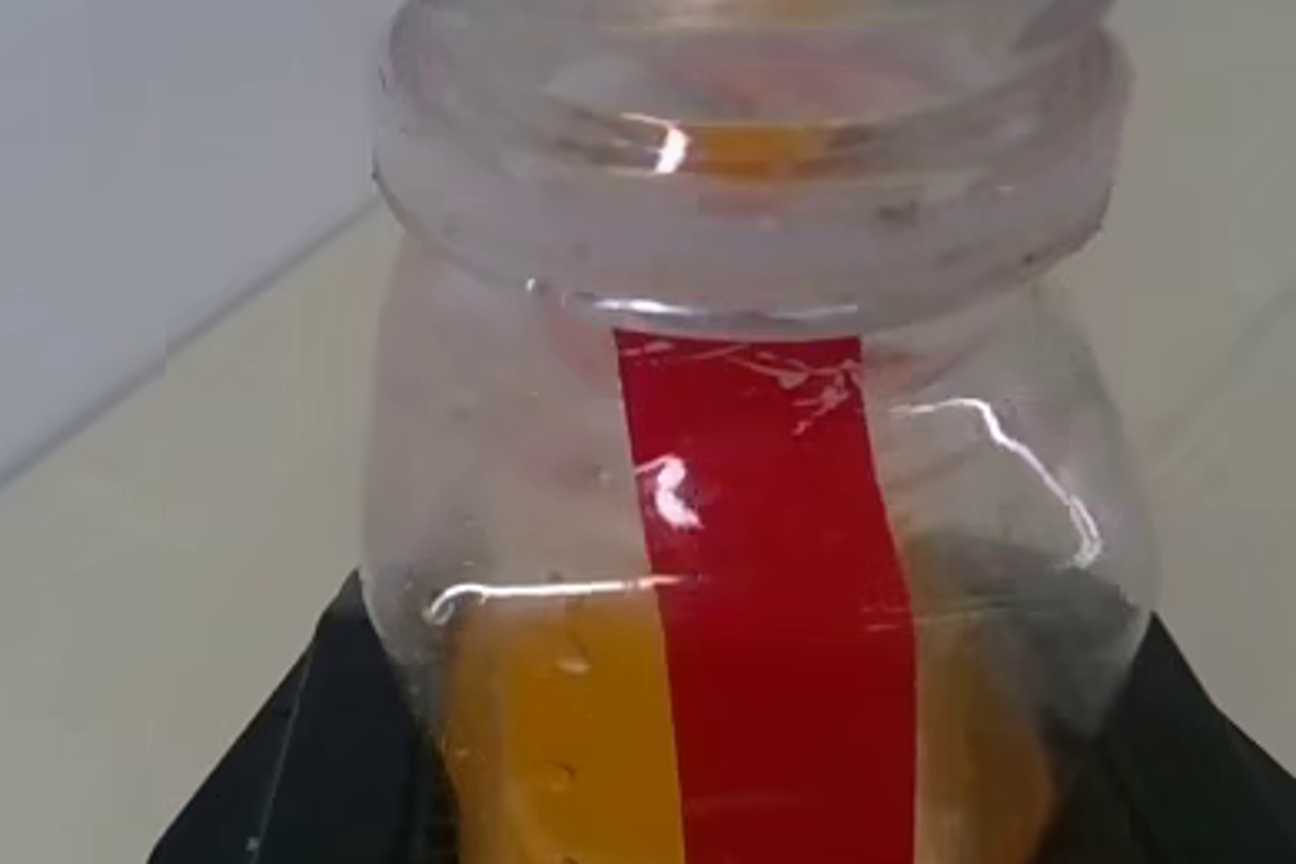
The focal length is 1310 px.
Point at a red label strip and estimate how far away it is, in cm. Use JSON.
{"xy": [785, 616], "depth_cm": 5.9}
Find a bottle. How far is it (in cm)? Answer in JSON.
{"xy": [759, 549], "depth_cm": 6.2}
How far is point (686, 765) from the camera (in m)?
0.06
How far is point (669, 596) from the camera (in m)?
0.06
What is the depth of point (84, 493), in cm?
44.3
